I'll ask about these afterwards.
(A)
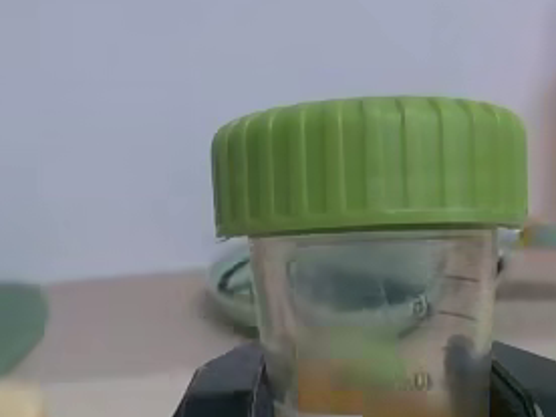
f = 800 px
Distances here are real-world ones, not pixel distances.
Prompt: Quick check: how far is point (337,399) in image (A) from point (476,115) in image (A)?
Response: 3.2 cm

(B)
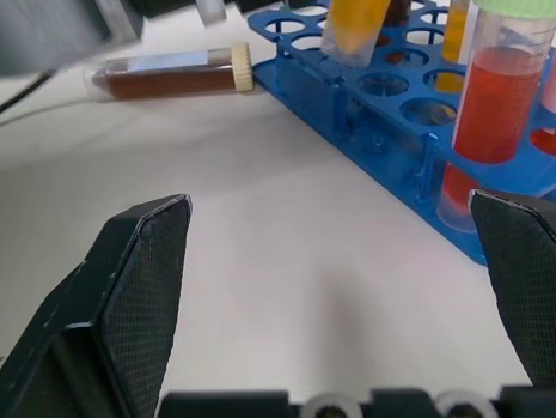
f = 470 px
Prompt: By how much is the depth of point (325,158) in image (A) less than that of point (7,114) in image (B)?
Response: 24.9 cm

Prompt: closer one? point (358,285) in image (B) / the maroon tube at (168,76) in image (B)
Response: point (358,285) in image (B)

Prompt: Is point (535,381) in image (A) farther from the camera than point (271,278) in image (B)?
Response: no

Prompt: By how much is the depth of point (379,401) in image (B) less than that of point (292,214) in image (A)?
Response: 2.5 cm

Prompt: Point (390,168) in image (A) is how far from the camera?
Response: 7.6 cm

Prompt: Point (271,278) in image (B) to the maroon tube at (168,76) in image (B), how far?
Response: 18.2 cm

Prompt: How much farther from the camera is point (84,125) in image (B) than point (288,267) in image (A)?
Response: 22.8 cm

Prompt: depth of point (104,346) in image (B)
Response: 6.3 cm

